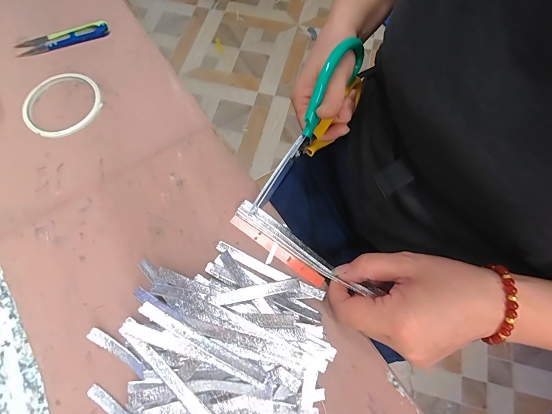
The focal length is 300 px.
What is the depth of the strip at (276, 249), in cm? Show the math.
Edges: (230, 219), (325, 286)
Actual size across the view: about 10.5 cm
Apparent size = sqrt((325 - 230)^2 + (286 - 219)^2) = 116 px
Distance from the camera = focal length * actual size / apparent size = 300 * 10.5 / 116 = 27.2 cm
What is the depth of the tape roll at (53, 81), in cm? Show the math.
Edges: (22, 105), (102, 105)
Actual size across the view: about 9.5 cm
Apparent size = 102 - 22 = 80 px
Distance from the camera = focal length * actual size / apparent size = 300 * 9.5 / 80 = 35.6 cm
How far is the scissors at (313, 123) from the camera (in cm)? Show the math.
Edges: (354, 36), (252, 214)
Actual size across the view: about 20.5 cm
Apparent size = sqrt((354 - 252)^2 + (214 - 36)^2) = 205 px
Distance from the camera = focal length * actual size / apparent size = 300 * 20.5 / 205 = 30.0 cm
